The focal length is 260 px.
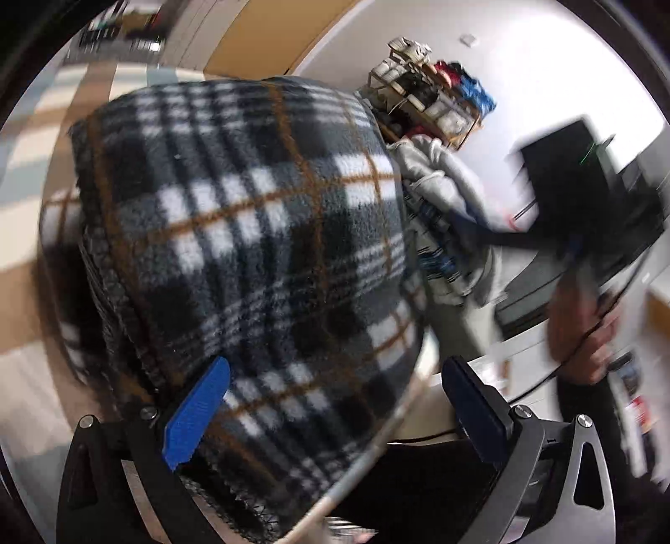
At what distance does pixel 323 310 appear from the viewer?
0.141 m

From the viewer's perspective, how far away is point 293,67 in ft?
5.174

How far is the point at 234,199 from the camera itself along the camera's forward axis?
3.85 inches

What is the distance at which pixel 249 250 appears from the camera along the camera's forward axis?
0.104m

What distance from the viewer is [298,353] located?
137mm

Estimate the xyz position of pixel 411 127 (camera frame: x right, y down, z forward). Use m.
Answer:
(0.374, -0.776, 1.064)

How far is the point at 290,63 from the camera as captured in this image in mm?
1546

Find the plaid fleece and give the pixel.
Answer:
(251, 234)

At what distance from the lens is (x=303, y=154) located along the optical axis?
113mm

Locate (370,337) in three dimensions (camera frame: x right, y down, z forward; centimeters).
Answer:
(2.3, 3.3, 16.2)

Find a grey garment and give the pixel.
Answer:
[444, 180]

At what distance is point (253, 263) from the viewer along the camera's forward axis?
10.6cm
